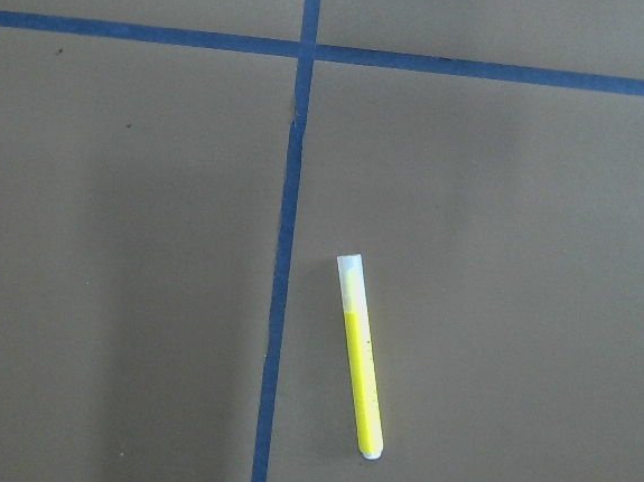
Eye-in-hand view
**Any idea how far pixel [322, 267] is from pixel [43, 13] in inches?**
10

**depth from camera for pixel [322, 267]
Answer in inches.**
13

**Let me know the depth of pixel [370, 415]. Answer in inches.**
13

